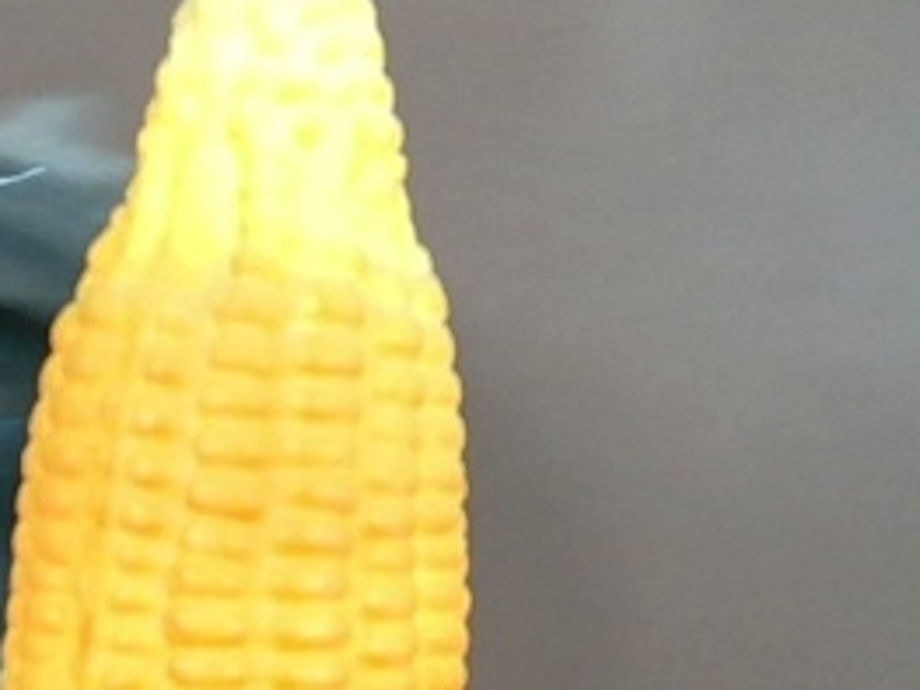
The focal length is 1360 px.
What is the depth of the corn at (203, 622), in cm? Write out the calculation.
Actual span ≈ 4.3 cm
Edges: (9, 611), (463, 638)
Apparent span = √((463 - 9)² + (638 - 611)²) = 455 px
Depth = focal length · actual span / apparent span = 1360 · 4.3 / 455 = 12.9 cm
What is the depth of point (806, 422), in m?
0.386
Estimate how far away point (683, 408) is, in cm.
38.8
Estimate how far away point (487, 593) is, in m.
0.399
